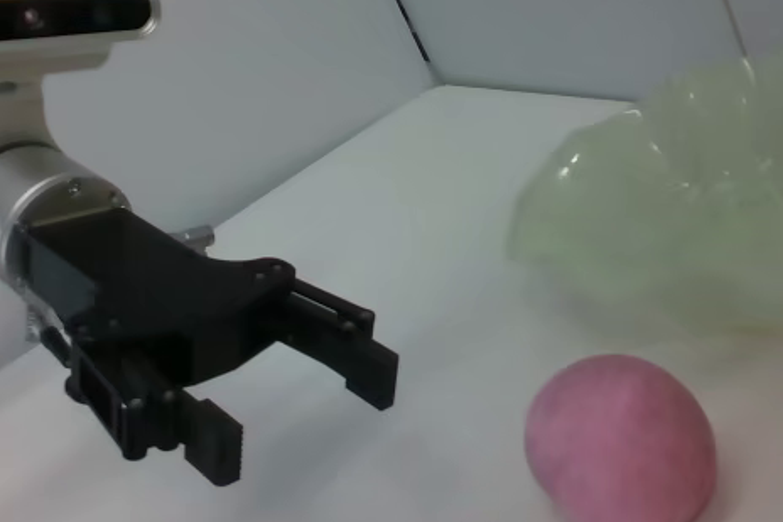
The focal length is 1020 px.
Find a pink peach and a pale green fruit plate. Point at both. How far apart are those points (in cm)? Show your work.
Pink peach: pixel (621, 445), depth ≈ 35.7 cm
Pale green fruit plate: pixel (711, 212), depth ≈ 53.9 cm
Offset in the image plane ≈ 12.2 cm
Depth offset = 53.9 − 35.7 = 18.2 cm
Distance = √(offset in the image plane² + depth offset²) = √(12.2² + 18.2²) = 21.9 cm
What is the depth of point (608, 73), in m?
0.733
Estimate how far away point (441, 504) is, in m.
0.447
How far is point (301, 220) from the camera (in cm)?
83.8
